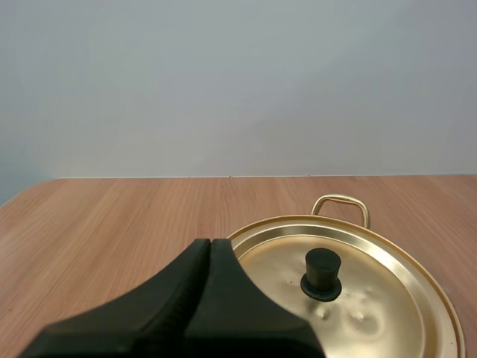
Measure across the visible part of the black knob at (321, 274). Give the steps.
Actual size ≈ 3.4 cm
Opposite edges: (321, 247), (321, 300)
Apparent size = 300 − 247 = 53 px
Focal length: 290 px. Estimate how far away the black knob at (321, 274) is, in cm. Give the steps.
Depth = focal length × actual size ÷ apparent size = 290 × 3.4 ÷ 53 = 18.6 cm
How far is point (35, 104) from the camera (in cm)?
44.1
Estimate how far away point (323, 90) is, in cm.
44.0
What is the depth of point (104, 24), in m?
0.392
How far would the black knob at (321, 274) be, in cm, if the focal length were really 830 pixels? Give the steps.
Depth = focal length × actual size ÷ apparent size = 830 × 3.4 ÷ 53 = 53.2 cm
